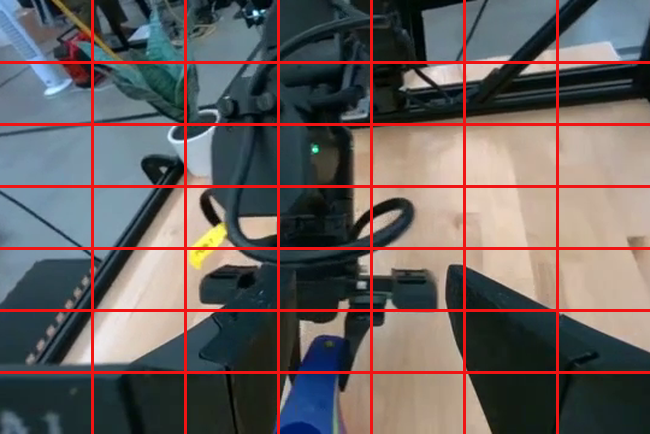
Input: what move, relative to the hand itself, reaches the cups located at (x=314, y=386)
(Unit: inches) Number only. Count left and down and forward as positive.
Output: (1, 7, 6)
